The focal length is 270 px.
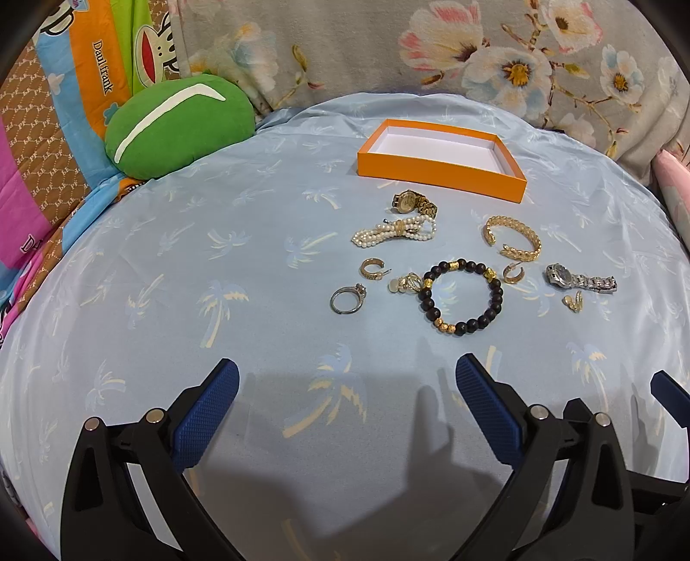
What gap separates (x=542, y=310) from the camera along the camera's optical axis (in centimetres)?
15.4

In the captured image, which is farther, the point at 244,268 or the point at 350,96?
the point at 350,96

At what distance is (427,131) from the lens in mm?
407

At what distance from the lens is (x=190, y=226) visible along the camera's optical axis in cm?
25.6

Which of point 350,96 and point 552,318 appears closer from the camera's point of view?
point 552,318

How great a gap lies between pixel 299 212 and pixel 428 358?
0.184 metres

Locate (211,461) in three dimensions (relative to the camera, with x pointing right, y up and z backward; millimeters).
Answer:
(-69, -94, -100)

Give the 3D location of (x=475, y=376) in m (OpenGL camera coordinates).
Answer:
(0.051, -0.038, -0.090)

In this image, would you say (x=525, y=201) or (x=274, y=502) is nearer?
(x=274, y=502)

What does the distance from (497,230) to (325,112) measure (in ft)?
1.477

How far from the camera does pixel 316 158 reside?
363 mm

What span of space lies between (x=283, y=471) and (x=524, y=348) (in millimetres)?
154

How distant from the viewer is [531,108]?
403 mm

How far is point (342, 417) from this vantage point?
0.392ft

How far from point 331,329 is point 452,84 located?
1.911ft

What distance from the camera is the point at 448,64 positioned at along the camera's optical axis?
1.269 feet

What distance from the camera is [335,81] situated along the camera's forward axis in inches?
18.57

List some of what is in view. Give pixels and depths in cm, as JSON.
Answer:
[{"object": "green round cushion", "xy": [172, 127], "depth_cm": 38.4}, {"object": "shallow orange cardboard box", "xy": [435, 175], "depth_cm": 27.7}, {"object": "pale blue palm-print bedsheet", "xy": [215, 259], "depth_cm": 21.0}, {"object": "gold watch", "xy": [412, 203], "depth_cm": 24.2}]
